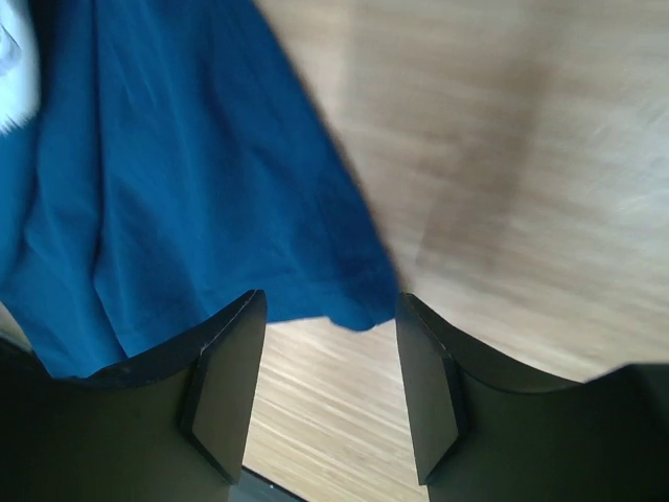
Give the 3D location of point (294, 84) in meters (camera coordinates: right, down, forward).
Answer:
(-0.015, -0.059, 0.145)

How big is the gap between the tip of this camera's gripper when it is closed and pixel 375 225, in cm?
3.6

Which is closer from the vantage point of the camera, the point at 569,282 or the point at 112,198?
the point at 569,282

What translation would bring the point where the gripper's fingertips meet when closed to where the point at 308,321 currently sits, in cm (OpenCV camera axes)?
(-1.1, 1.8, 5.6)

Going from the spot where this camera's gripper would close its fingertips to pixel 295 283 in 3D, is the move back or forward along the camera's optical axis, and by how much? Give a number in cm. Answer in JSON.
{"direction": "forward", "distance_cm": 3.8}

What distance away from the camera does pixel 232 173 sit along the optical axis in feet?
0.564

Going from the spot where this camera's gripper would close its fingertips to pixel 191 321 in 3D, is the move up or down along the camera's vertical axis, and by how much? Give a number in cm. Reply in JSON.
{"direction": "down", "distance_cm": 2.2}

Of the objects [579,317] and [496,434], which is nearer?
[496,434]

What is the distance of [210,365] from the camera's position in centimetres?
8.3

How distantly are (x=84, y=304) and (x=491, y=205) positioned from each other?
0.243m

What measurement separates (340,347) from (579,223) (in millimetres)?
122

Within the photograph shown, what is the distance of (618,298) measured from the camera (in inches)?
5.35

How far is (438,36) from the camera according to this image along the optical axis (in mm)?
120

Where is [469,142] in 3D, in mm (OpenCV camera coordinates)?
(43, -35, 131)

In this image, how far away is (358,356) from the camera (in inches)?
8.00

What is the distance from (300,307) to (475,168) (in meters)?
0.104

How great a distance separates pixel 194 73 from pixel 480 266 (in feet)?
0.425

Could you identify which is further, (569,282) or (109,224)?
(109,224)

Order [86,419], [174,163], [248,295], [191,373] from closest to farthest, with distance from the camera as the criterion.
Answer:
[86,419], [191,373], [248,295], [174,163]

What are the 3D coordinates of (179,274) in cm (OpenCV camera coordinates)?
(-8.5, 1.3, 22.1)

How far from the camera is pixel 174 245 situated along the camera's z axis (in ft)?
0.697

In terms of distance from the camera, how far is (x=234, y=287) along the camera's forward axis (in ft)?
0.663

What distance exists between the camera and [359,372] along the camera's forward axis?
20.9 cm

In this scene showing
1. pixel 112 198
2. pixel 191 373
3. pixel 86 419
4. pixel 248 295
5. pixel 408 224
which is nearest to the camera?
pixel 86 419

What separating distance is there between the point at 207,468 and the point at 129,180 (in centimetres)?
16.1

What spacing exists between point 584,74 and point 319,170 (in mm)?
90

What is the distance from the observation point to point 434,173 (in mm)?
141
